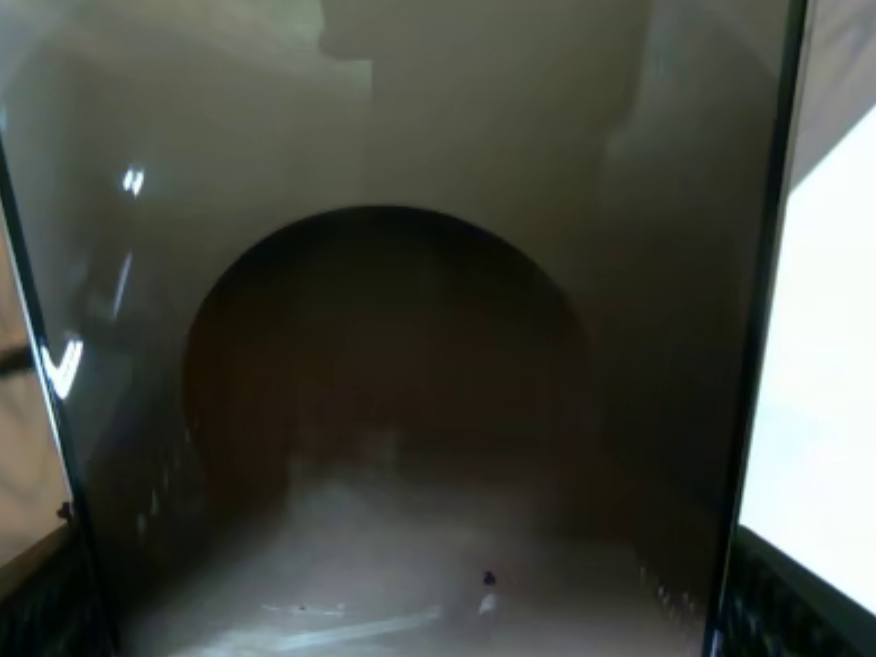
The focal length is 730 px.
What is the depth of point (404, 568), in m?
0.085
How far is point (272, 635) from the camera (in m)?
0.088
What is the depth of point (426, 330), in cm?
7.7
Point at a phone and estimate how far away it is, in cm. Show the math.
Location: (386, 131)
Endpoints: (25, 307), (767, 307)
Apparent size = 767 - 25 = 742 px
Physical size ~ 7.8 cm
Depth = focal length * physical size / apparent size = 730 * 7.8 / 742 = 7.7 cm
